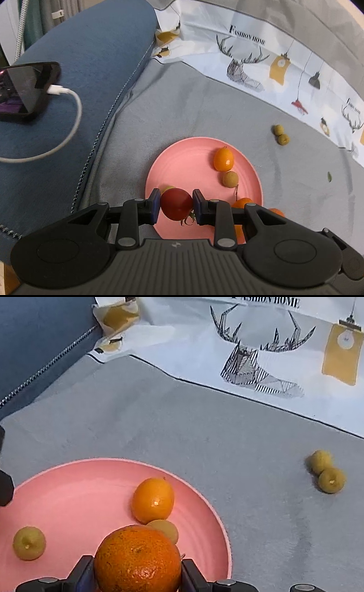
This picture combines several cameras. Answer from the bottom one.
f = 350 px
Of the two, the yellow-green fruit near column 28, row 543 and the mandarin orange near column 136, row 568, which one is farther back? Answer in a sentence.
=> Of the yellow-green fruit near column 28, row 543 and the mandarin orange near column 136, row 568, the one with the larger depth is the yellow-green fruit.
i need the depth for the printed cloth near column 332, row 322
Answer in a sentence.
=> Relative to the camera, the printed cloth near column 332, row 322 sits at a depth of 51.7 cm.
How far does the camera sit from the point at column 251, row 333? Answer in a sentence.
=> The distance from the camera to the point at column 251, row 333 is 55.9 cm.
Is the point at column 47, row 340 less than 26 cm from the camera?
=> nope
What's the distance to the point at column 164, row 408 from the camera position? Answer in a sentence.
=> From where the picture was taken, the point at column 164, row 408 is about 43.3 cm away.
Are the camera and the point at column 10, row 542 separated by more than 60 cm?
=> nope
